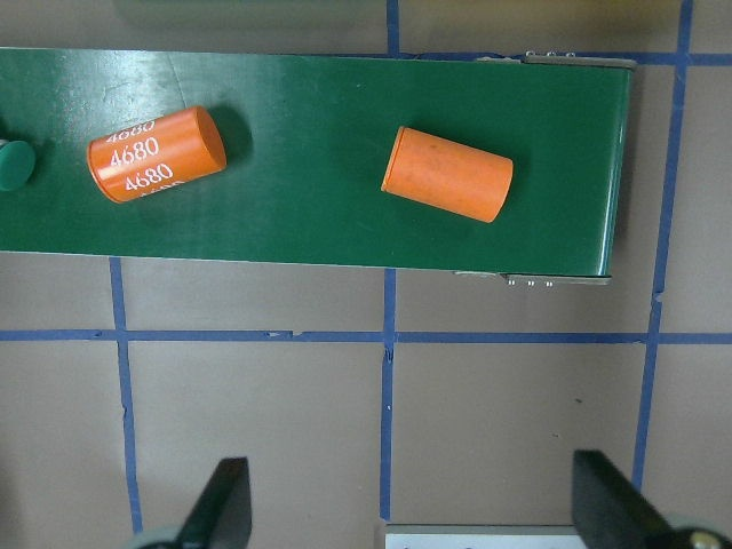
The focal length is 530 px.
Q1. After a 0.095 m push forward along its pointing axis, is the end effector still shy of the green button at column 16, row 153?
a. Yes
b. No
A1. a

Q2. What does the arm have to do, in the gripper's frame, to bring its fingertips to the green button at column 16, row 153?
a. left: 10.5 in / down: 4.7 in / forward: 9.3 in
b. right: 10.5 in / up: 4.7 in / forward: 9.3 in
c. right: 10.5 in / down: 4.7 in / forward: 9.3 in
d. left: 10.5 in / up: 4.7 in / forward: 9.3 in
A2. d

